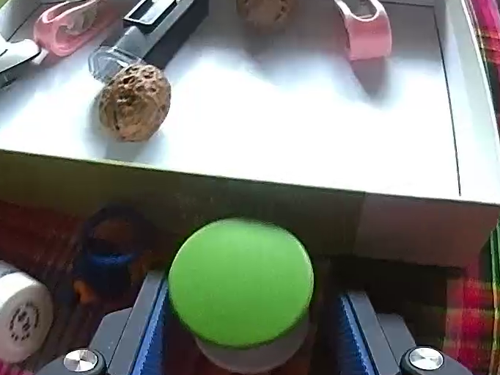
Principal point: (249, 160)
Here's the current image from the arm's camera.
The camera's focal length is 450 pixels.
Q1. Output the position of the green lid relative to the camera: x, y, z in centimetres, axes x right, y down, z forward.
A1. (-0.2, 2.7, 10.0)

